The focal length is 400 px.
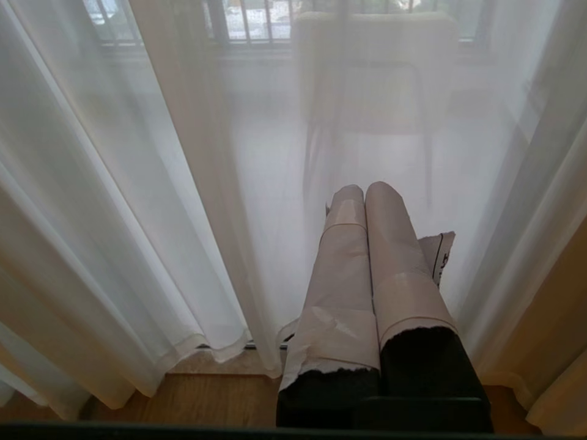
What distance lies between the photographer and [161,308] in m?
1.03

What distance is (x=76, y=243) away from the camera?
2.574ft

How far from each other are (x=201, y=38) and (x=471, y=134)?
18.71 inches

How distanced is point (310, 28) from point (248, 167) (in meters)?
0.25

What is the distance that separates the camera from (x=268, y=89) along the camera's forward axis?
1.979ft

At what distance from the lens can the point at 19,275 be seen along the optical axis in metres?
0.73

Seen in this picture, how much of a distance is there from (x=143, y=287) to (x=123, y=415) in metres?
0.49

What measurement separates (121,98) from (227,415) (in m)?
0.95

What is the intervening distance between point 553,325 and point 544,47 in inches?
25.58

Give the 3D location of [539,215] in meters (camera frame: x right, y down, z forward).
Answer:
(0.431, -0.008, 0.654)

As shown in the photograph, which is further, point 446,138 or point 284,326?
point 284,326

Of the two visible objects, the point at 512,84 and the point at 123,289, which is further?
the point at 123,289

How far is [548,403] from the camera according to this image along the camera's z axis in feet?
3.19

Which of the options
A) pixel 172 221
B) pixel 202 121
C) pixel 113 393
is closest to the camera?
pixel 202 121

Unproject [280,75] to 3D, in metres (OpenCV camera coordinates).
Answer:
(-0.020, -0.213, 0.588)

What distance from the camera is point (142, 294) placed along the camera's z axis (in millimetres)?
971

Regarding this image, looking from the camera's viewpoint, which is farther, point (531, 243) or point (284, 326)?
point (284, 326)

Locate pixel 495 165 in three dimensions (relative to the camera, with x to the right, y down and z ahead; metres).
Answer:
(0.390, -0.104, 0.730)

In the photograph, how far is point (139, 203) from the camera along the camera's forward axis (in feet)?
2.52

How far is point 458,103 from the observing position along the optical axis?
645mm

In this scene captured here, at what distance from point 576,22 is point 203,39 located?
1.660 feet

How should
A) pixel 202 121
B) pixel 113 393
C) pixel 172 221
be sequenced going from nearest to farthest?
pixel 202 121 < pixel 172 221 < pixel 113 393

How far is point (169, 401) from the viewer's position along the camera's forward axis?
1.21 meters
